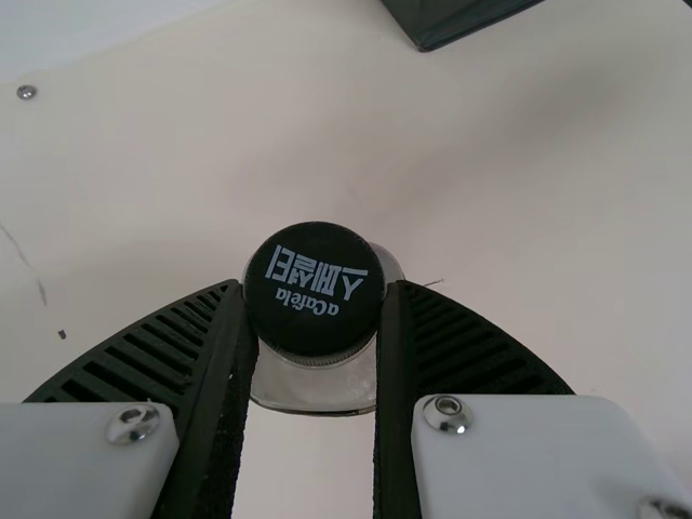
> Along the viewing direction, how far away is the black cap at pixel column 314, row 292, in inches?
~4.5 inches
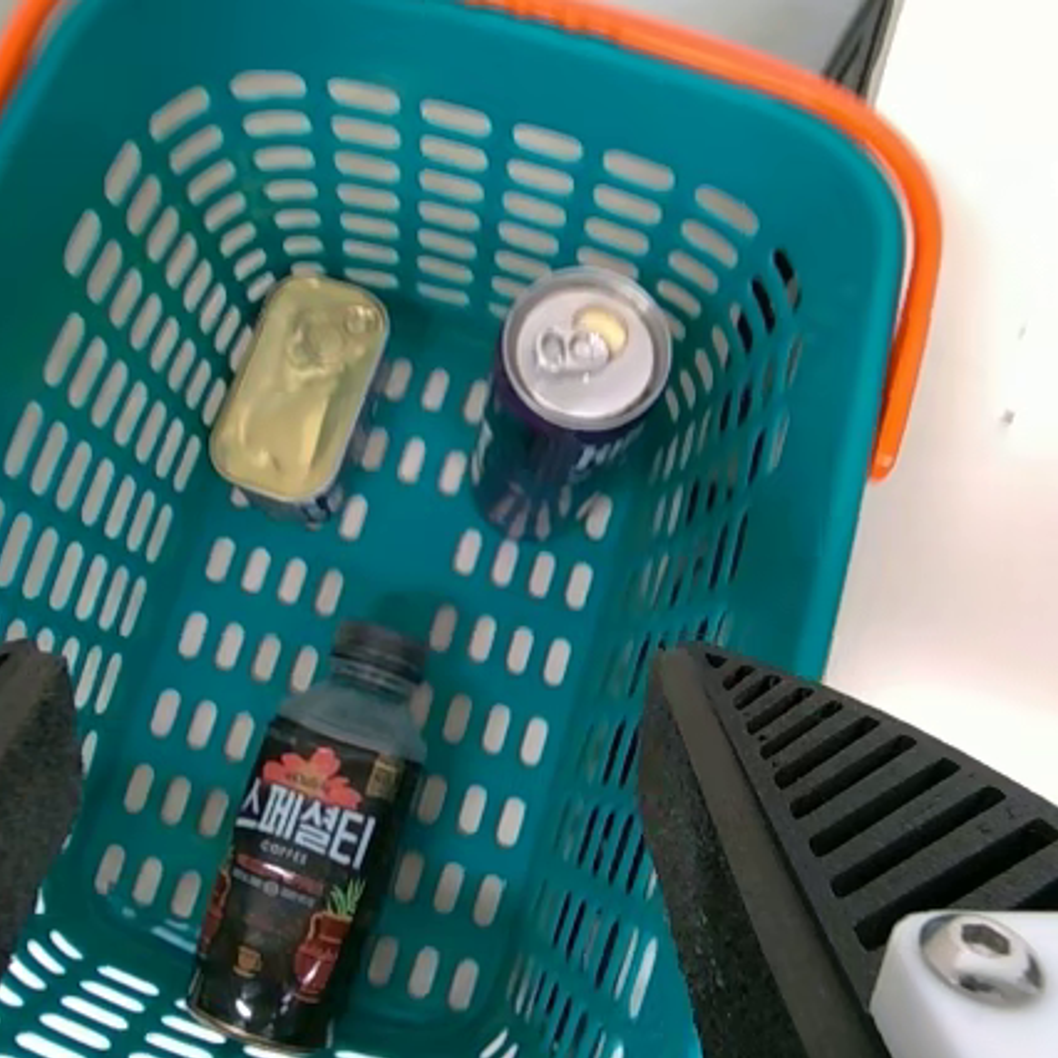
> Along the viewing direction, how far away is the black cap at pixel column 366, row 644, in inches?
~15.5 inches
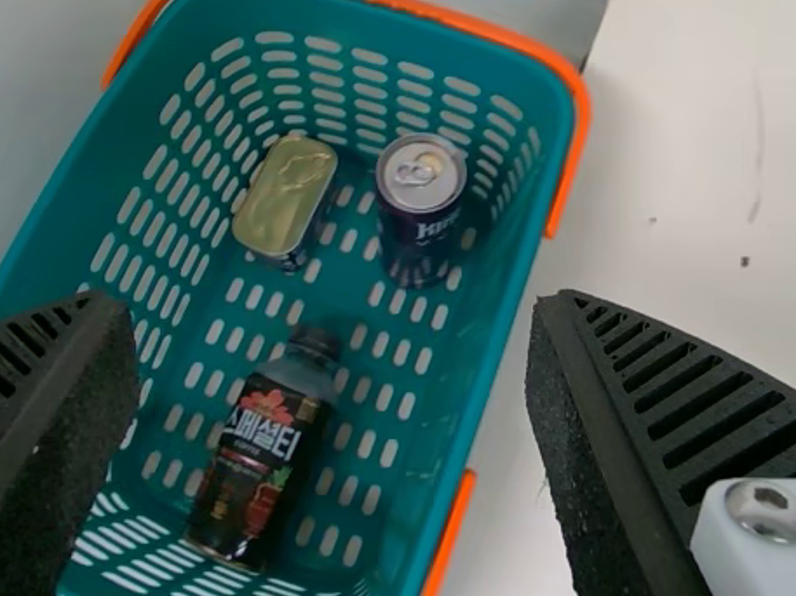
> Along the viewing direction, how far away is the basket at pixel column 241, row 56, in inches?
~19.2 inches
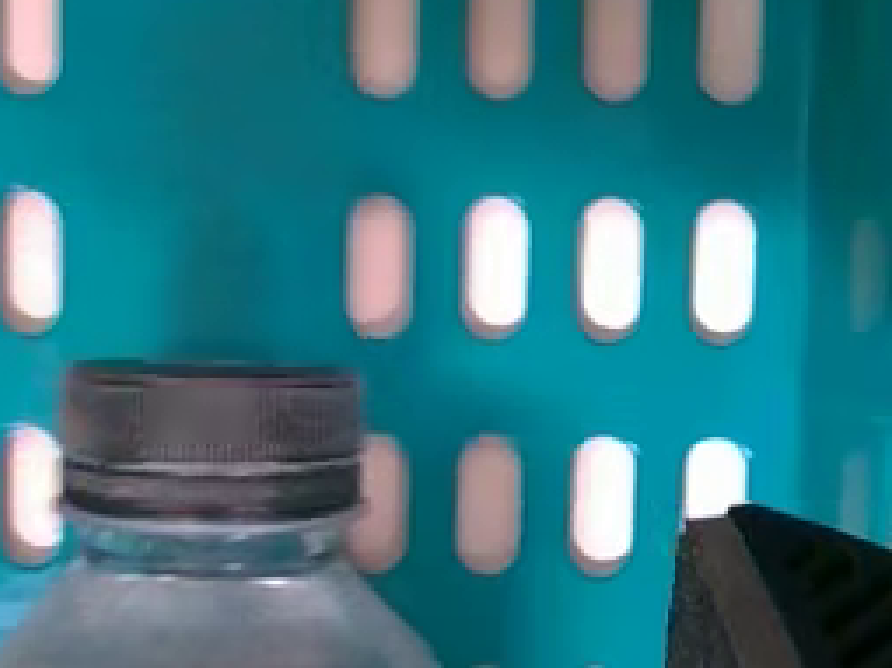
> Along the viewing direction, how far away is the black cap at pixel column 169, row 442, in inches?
~6.4 inches
